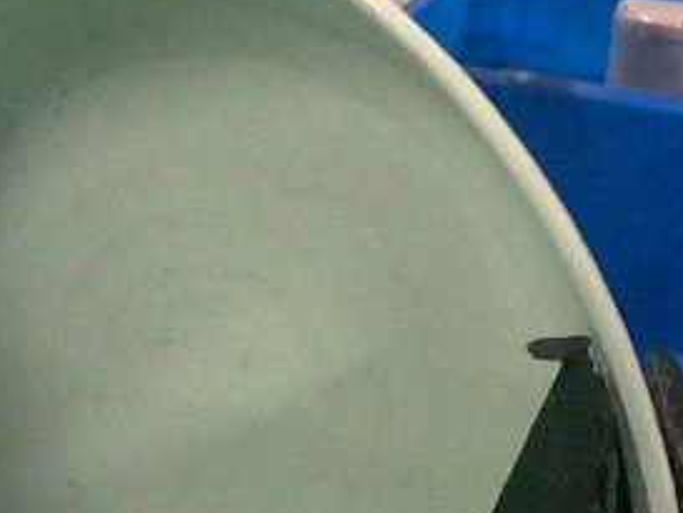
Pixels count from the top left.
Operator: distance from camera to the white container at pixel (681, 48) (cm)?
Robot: 82.8 centimeters
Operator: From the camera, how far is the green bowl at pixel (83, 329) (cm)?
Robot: 13.3 centimeters
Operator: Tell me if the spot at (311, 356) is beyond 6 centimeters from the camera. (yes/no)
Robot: yes
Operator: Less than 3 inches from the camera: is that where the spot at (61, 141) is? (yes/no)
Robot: no
